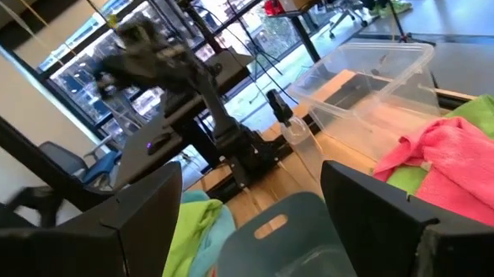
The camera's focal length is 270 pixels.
Question: How much lateral travel brings the tool tip in line with the pink towel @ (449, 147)? Measure in millimetres. No need to be exact. Use signs: + is right.
Answer: 305

Question: If the hand keeps moving straight where it points, how far until the fingertips are level with the pink towel? Measure in millimetres. No need to be exact.
Answer: 257

